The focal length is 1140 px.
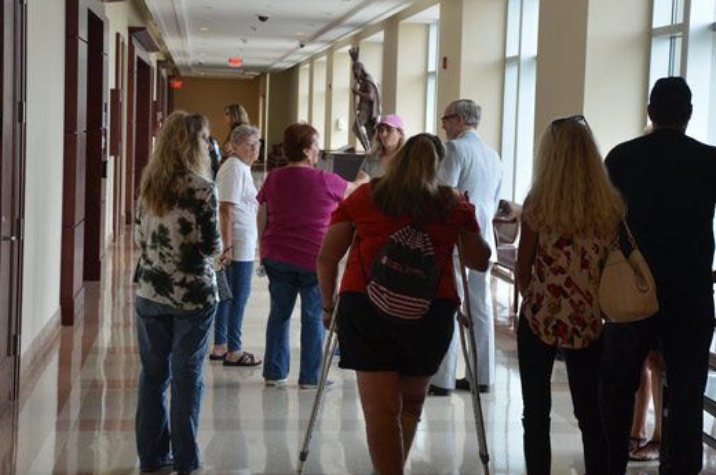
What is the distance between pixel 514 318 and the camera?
932 cm

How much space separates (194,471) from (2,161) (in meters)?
1.73

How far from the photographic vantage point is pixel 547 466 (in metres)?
4.13

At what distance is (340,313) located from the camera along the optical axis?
13.2 feet

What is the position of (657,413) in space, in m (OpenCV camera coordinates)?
(1.42, 0.84, 5.38)

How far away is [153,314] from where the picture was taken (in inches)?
185

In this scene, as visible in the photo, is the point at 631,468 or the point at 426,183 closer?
the point at 426,183

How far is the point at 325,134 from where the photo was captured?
81.4 feet

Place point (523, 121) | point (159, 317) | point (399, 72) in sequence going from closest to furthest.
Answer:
1. point (159, 317)
2. point (523, 121)
3. point (399, 72)

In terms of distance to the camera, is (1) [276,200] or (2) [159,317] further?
(1) [276,200]

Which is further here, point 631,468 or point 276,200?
point 276,200

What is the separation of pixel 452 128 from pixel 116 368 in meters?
2.55

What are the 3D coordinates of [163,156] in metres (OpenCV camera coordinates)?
(-0.79, -0.33, 4.65)

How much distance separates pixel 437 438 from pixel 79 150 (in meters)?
4.59

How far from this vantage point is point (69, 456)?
510cm

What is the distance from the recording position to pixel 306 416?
234 inches

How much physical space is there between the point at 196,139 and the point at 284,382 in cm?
234

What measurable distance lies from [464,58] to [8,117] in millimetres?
7921

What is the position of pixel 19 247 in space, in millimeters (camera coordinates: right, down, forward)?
(-1792, 51, 6066)

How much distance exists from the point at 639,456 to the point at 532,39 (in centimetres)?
746

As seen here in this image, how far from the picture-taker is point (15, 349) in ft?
19.9

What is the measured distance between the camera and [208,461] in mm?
5069

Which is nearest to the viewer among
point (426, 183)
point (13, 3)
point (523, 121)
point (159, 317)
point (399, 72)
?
point (426, 183)
